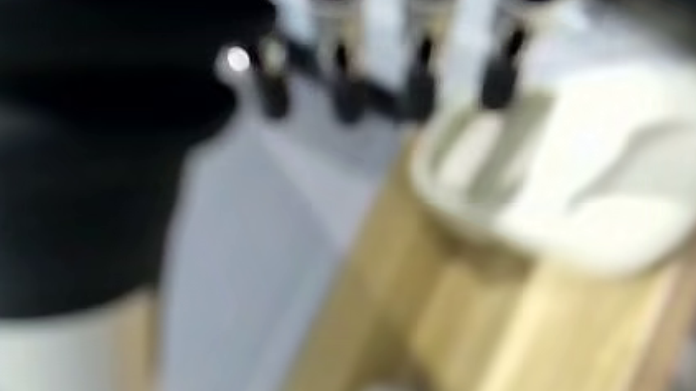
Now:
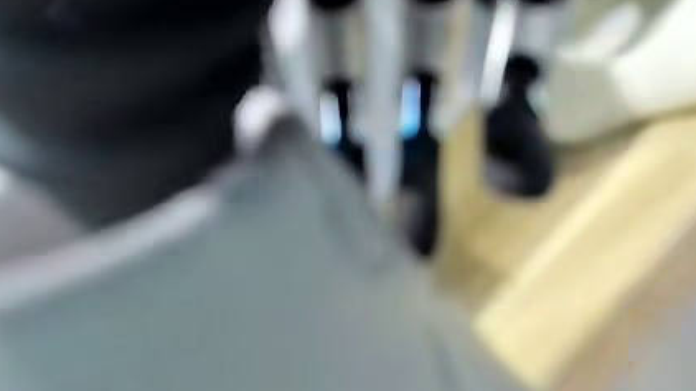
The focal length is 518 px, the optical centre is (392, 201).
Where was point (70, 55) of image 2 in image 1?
on the gripper
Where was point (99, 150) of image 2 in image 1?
on the gripper
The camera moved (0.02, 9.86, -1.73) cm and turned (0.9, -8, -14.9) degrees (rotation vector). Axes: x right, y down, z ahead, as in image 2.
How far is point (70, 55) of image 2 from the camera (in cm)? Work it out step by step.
In image 1: it moves with the camera, so can't triangulate
Estimated depth ≈ 6.0 cm
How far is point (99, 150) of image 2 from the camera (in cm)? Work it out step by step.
In image 1: it moves with the camera, so can't triangulate
Estimated depth ≈ 7.5 cm
